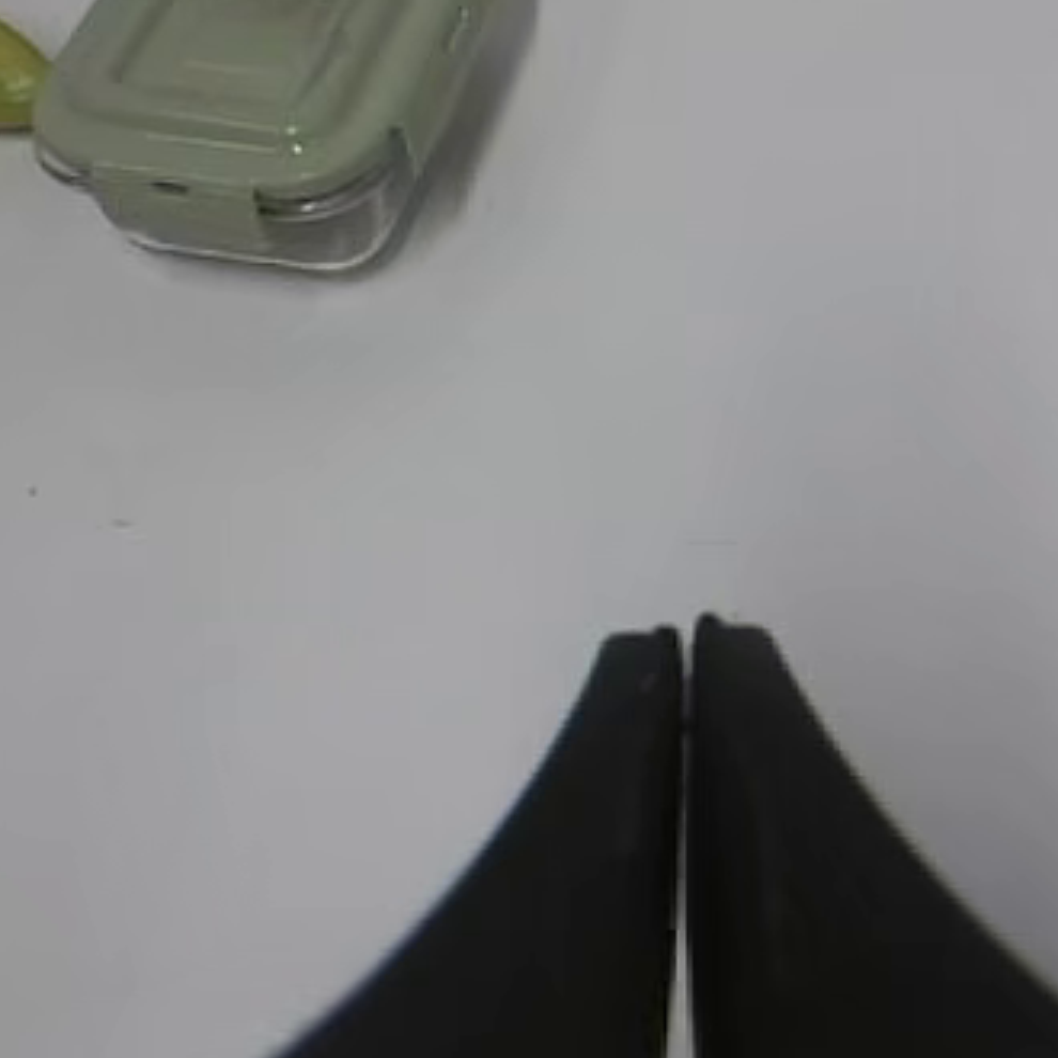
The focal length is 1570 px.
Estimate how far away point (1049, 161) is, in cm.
46.5
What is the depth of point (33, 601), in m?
0.40
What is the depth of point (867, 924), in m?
0.08
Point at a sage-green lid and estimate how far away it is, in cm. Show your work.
Pixel: (283, 33)
Opposite edges: (91, 11), (475, 36)
Size in pixels = √((475 − 91)² + (36 − 11)²) = 385 px
Physical size ≈ 10.6 cm
Depth = focal length × physical size ÷ size in pixels = 1570 × 10.6 ÷ 385 = 43.2 cm
